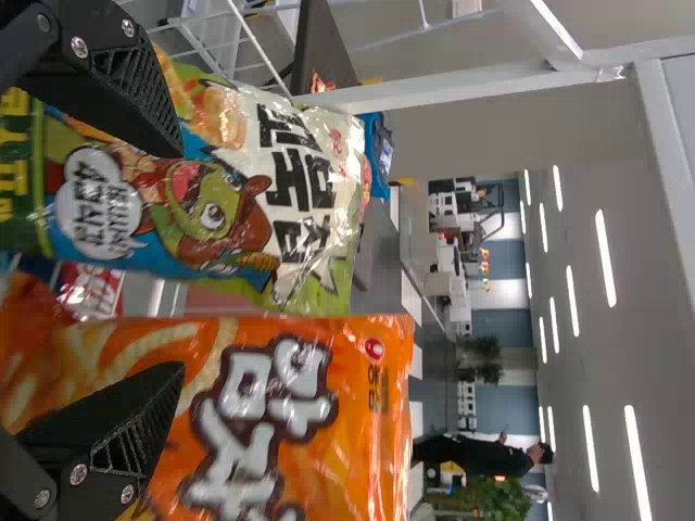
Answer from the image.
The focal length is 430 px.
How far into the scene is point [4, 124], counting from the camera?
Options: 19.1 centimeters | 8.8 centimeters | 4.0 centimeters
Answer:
19.1 centimeters
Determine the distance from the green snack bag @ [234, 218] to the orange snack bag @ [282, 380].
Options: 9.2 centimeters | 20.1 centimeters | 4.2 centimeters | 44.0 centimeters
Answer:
9.2 centimeters
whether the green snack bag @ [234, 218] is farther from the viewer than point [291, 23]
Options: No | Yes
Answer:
No
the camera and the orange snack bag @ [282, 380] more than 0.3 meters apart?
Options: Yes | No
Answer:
No
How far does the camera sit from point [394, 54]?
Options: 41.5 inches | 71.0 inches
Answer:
71.0 inches
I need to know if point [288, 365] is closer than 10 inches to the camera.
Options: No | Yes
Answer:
Yes
